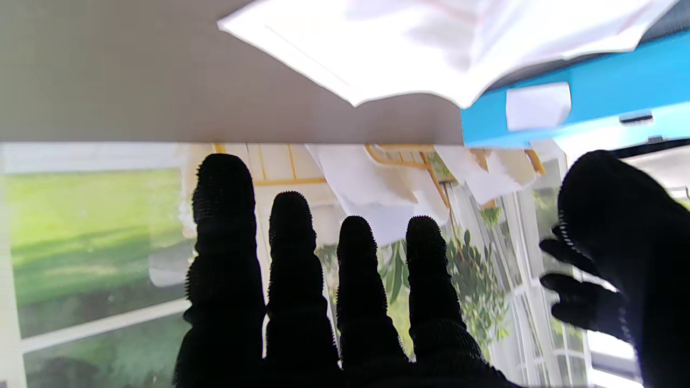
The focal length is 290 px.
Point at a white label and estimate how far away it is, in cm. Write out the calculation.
Location: (538, 105)
Opposite edges: (536, 85), (540, 128)
Size in the image = √((540 − 536)² + (128 − 85)²) = 43 px
Real size ≈ 4.4 cm
Distance from the camera = focal length × real size / size in the image = 290 × 4.4 / 43 = 29.7 cm
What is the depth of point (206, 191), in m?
0.09
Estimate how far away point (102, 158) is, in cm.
36.2
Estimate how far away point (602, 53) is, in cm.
25.7
